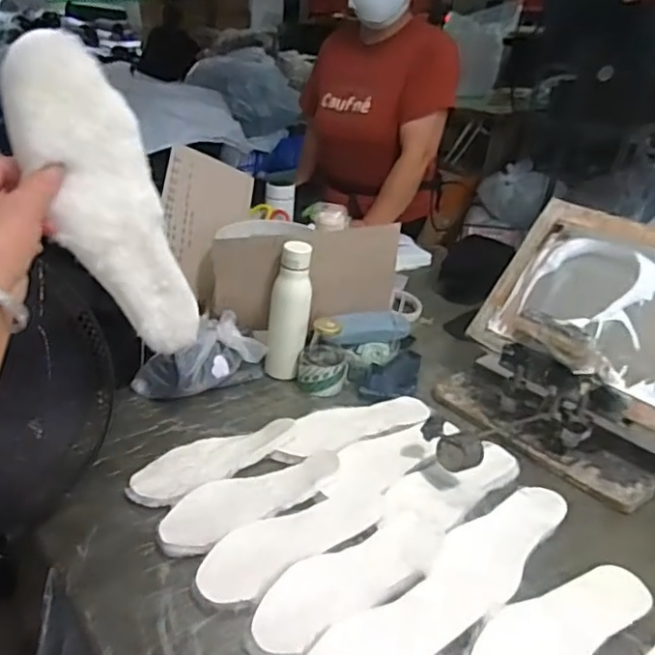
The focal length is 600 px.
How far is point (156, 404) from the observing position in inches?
37.28

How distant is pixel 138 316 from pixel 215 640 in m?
0.35

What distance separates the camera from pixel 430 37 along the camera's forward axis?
1636mm

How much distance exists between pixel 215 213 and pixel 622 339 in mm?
756

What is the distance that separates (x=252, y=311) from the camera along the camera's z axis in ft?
3.42

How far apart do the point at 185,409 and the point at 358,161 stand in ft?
3.38

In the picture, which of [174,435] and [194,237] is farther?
[194,237]

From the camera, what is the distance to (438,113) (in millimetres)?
1607

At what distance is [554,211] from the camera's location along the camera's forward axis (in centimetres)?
107.6

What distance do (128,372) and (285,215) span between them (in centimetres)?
55.0

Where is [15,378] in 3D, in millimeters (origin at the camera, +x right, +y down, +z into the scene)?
(-431, 69, 762)

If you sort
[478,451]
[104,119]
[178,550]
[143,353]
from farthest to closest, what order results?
[143,353]
[478,451]
[178,550]
[104,119]

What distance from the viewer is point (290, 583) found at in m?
0.65

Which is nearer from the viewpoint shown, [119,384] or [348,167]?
[119,384]

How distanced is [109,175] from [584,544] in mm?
700

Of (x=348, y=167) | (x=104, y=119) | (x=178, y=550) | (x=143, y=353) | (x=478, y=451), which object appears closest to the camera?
(x=104, y=119)

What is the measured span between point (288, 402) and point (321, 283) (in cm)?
21.3

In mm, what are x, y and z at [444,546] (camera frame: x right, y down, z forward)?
(132, 264, 734)

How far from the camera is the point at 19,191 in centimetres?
40.0

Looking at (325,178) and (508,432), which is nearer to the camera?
(508,432)

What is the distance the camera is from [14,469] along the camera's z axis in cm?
77.3

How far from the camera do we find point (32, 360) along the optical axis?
784 mm

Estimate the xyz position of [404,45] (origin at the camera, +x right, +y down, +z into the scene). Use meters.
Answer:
(0.173, -0.721, 1.647)
